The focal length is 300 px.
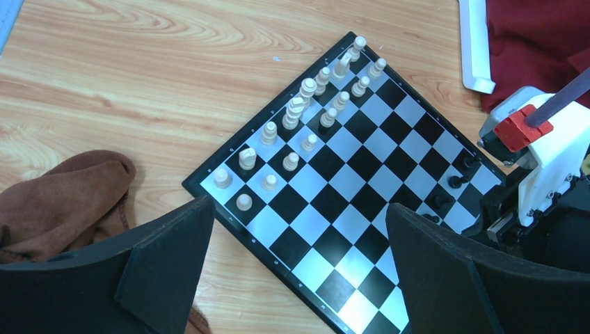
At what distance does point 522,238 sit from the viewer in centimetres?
19.1

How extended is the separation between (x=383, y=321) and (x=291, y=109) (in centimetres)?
23.5

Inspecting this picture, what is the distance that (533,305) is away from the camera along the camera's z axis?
0.177 ft

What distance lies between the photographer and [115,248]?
8.2 centimetres

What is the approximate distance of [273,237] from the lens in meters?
0.307

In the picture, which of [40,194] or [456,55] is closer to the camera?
[40,194]

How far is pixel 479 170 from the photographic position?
37.0cm

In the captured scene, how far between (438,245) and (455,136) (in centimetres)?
32.9

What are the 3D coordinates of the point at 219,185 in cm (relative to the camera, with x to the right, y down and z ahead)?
(-8.1, 1.5, 30.2)

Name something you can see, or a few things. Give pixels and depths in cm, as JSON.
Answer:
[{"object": "brown cloth", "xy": [63, 202], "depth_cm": 26.4}, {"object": "wooden bench", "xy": [139, 83], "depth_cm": 33.4}, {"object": "board", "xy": [348, 181], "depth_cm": 33.5}]

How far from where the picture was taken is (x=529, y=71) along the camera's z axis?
369mm

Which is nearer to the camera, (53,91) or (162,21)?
(53,91)

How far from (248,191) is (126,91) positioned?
0.580 feet

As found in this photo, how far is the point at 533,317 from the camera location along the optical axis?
0.180 feet

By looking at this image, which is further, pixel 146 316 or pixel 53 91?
pixel 53 91

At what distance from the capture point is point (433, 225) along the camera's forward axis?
10.7 centimetres

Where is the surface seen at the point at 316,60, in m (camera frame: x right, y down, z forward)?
(0.020, -0.140, 0.382)

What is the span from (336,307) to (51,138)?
1.109ft
